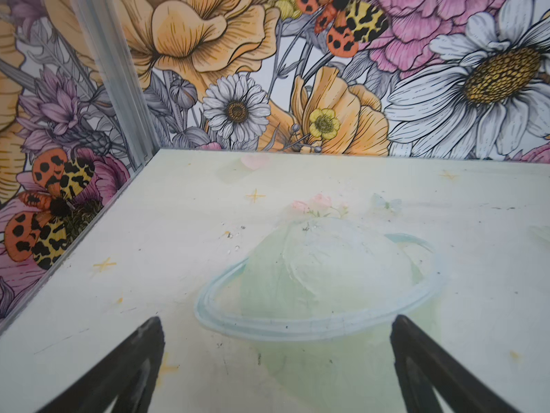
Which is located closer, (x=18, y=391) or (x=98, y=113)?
(x=18, y=391)

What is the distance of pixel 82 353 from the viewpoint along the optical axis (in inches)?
7.94

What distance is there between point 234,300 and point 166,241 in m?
0.116

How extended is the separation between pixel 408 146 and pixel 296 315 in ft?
1.307

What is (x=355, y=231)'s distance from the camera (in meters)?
0.299

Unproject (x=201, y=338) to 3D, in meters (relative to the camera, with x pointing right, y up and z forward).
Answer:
(-0.065, -0.108, 0.210)

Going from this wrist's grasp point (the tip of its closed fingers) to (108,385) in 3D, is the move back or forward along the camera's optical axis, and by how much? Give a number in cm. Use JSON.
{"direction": "back", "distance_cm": 3.1}

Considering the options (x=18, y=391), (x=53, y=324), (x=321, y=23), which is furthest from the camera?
(x=321, y=23)

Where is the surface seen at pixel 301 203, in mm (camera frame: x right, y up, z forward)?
(39, 4, 337)

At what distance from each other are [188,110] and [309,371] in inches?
17.21

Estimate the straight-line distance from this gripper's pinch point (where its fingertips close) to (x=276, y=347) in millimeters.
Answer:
126

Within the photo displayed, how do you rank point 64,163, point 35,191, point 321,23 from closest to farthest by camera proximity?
point 35,191, point 64,163, point 321,23

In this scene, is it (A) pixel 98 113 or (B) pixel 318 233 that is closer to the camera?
(B) pixel 318 233

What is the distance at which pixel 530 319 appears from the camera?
8.64 inches

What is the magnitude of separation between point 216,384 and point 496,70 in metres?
0.557

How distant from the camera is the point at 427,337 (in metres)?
0.080

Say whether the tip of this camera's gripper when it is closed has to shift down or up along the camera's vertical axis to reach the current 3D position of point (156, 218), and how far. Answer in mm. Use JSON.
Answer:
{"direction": "up", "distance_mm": 34}

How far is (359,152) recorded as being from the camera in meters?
0.471

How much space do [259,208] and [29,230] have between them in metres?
0.279

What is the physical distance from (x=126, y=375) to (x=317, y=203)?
0.290 m

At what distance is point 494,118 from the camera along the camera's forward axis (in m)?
0.409

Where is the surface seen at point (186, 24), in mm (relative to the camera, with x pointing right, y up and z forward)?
(-140, 268, 360)

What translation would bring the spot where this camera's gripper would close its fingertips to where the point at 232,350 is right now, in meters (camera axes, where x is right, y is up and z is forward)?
(-0.037, -0.067, 0.107)

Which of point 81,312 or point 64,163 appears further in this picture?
point 64,163

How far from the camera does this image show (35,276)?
0.975ft

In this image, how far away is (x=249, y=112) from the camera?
1.444 ft

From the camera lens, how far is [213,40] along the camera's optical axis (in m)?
0.371
